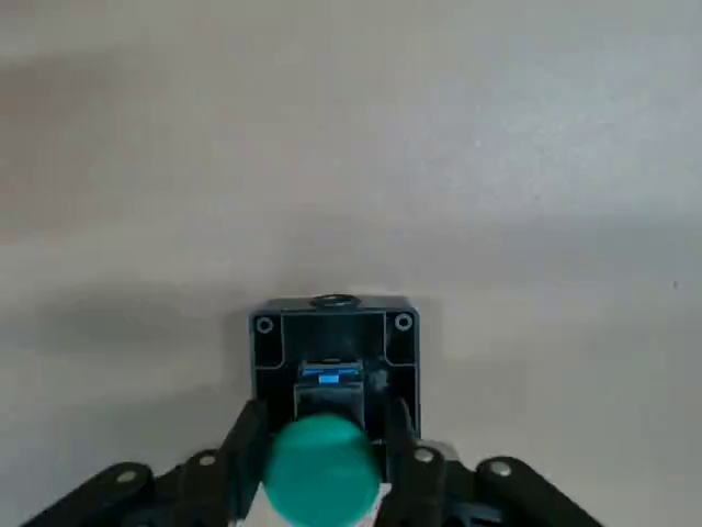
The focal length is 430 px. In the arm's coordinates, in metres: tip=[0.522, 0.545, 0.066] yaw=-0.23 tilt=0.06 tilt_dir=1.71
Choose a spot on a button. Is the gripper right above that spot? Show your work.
Button: pixel (321, 471)
Spot straight below the gripper: (329, 414)
Error right in the picture: about -0.001 m
Error up in the picture: about -0.009 m
Picture right, in the arm's axes = (cos(yaw), sin(yaw)) = (cos(-0.23), sin(-0.23)) = (0.974, -0.228)
Picture up, in the arm's axes = (-sin(yaw), cos(yaw)) = (0.228, 0.974)
Move = error right * picture right + error up * picture up = -0.001 * (0.974, -0.228) + (-0.009) * (0.228, 0.974) = (-0.003, -0.009) m
Target = tip + move = (0.522, 0.545) + (-0.003, -0.009) = (0.519, 0.536) m
Distance to move = sqrt((-0.003)^2 + (-0.009)^2) = 0.009 m
Lined up (within 0.02 m)? 0.009 < 0.02, so yes
